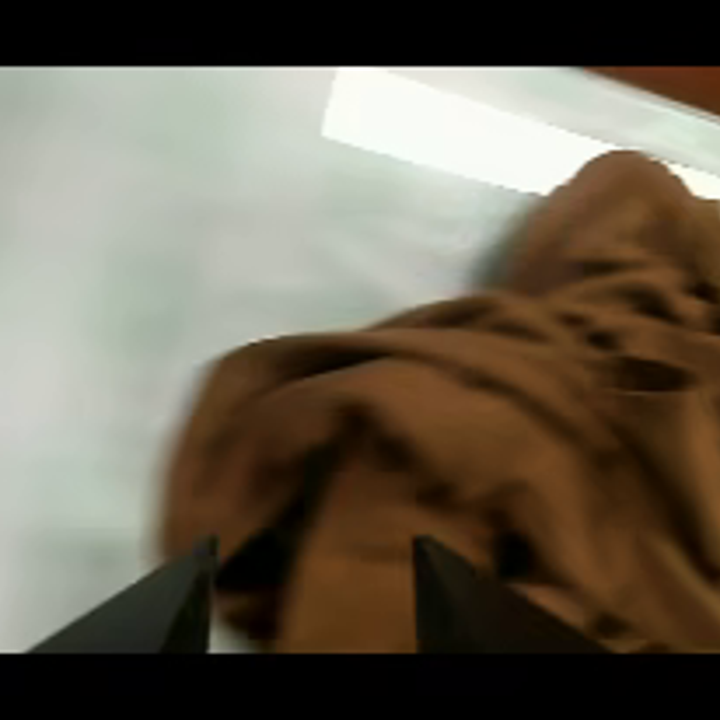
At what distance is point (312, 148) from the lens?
36.4 cm

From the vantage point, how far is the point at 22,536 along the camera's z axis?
286 millimetres

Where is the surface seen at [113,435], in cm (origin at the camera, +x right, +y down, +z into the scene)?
(-9.6, 2.9, 30.6)

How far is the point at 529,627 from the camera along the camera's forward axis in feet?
0.461

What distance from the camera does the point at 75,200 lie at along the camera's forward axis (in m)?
0.322

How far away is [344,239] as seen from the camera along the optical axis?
0.357 m

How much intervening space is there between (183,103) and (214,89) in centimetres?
1.7

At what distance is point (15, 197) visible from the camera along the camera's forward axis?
315 millimetres

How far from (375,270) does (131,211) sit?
4.24 inches

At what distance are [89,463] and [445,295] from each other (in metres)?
0.172

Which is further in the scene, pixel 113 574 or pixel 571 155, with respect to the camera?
pixel 571 155

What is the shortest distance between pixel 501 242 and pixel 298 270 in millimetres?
102

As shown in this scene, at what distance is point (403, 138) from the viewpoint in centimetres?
38.2

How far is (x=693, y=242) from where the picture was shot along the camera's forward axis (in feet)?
1.184

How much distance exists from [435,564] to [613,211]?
0.768ft

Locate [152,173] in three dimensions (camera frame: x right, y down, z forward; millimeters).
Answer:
(-87, -78, 336)

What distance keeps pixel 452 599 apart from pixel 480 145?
0.283 metres

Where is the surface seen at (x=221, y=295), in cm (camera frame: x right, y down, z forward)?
(-5.8, -2.7, 33.3)

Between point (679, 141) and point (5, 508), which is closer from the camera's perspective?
point (5, 508)

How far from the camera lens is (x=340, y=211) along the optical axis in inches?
14.19
